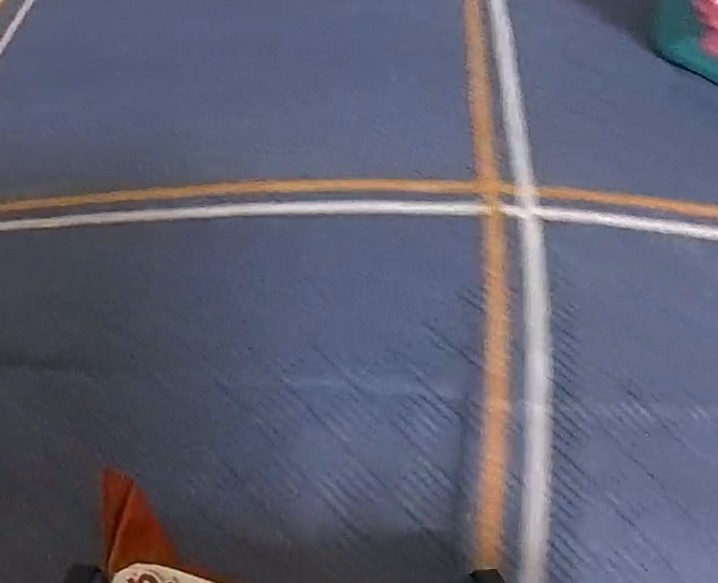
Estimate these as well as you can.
> Who's closer to the camera, the surface at column 100, row 303 or the surface at column 507, row 551? Format: JSON
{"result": "surface at column 507, row 551"}
> What distance separates the surface at column 361, row 175 from the surface at column 117, row 494, in cm? Format: JSON
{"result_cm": 10.8}
> With the surface at column 117, row 494 as zero, what's the depth of the surface at column 263, row 131, in cm? Format: JSON
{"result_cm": 8.2}
> The surface at column 615, row 76 is how far from the camera, in cm? Format: JSON
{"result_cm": 20.1}
> Please tell me the depth of the surface at column 361, row 175 as seen from the camera. Give it in cm. Format: JSON
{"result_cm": 18.2}
